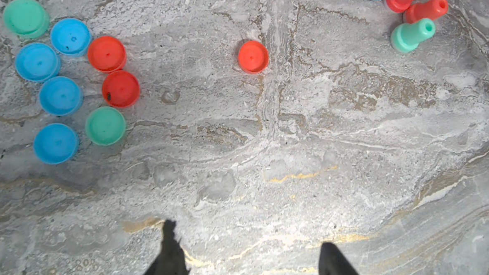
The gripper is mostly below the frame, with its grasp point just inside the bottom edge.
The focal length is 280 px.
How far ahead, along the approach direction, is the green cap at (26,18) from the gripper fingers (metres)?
0.143 metres
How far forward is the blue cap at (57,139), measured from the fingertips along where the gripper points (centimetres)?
10.1 centimetres
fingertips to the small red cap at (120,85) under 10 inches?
Yes
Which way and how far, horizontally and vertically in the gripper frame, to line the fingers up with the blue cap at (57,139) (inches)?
5.4 inches left and 0.9 inches down
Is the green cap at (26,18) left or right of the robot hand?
Left
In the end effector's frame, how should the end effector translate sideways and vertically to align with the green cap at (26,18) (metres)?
0.162 metres left and 0.047 metres up
